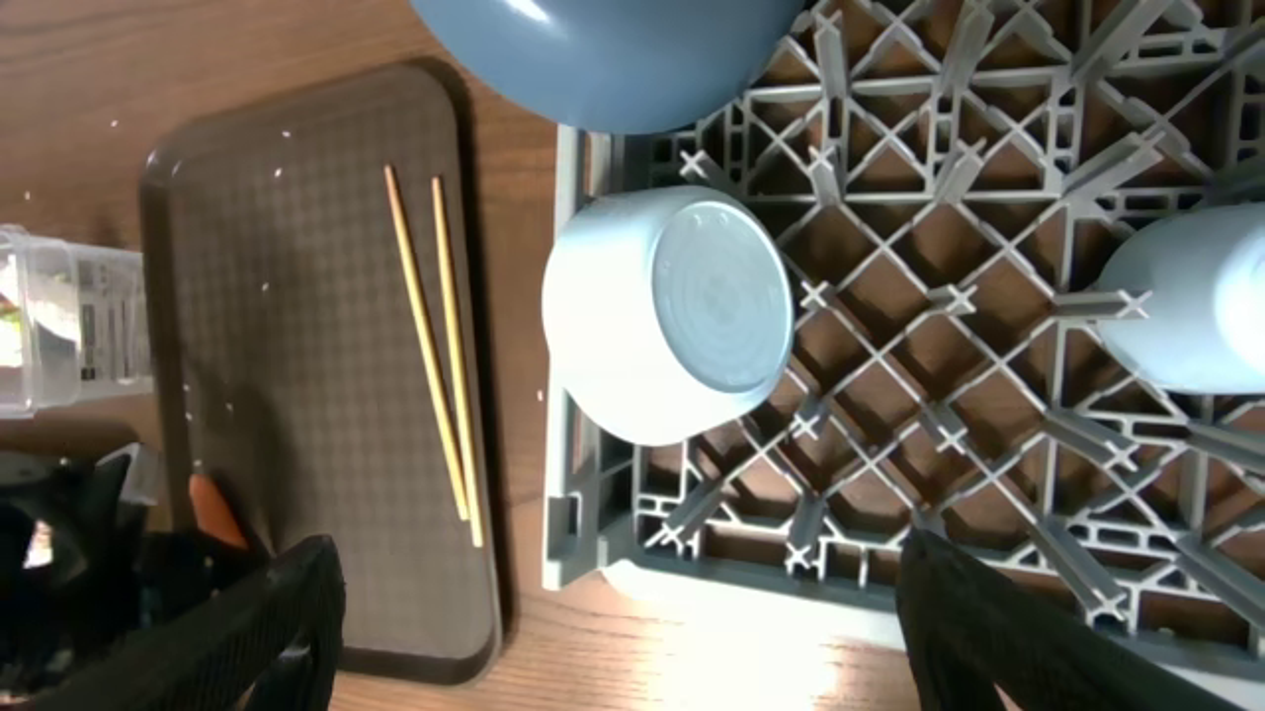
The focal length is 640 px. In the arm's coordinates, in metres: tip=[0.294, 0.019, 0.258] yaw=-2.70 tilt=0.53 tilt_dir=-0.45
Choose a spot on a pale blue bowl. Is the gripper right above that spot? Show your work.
Pale blue bowl: pixel (669, 313)
Spot straight below the gripper: (798, 409)
Gap right in the image ≈ -0.038 m
Gap up in the image ≈ 0.047 m
Image right, in the arm's axes = (cos(yaw), sin(yaw)) = (cos(-2.70), sin(-2.70)) = (-0.904, -0.427)
Image up, in the arm's axes = (-sin(yaw), cos(yaw)) = (0.427, -0.904)
Move = gap right · image right + gap up · image up = -0.038 · (-0.904, -0.427) + 0.047 · (0.427, -0.904) = (0.054, -0.026) m
Target = tip + move = (0.294, 0.019) + (0.054, -0.026) = (0.348, -0.007) m
Length of the move = √(0.054² + (-0.026)²) = 0.060 m
Lined up (within 0.02 m)? 0.060 ≥ 0.02, so no
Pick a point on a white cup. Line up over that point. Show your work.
White cup: pixel (1186, 297)
Spot straight below the gripper: (798, 409)
Gap right in the image ≈ 0.137 m
Gap up in the image ≈ 0.053 m
Image right, in the arm's axes = (cos(yaw), sin(yaw)) = (cos(-2.70), sin(-2.70)) = (-0.904, -0.427)
Image up, in the arm's axes = (-sin(yaw), cos(yaw)) = (0.427, -0.904)
Move = gap right · image right + gap up · image up = 0.137 · (-0.904, -0.427) + 0.053 · (0.427, -0.904) = (-0.101, -0.106) m
Target = tip + move = (0.294, 0.019) + (-0.101, -0.106) = (0.193, -0.087) m
Length of the move = √((-0.101)² + (-0.106)²) = 0.146 m
Lined up to begin with (within 0.02 m)? 0.146 ≥ 0.02, so no
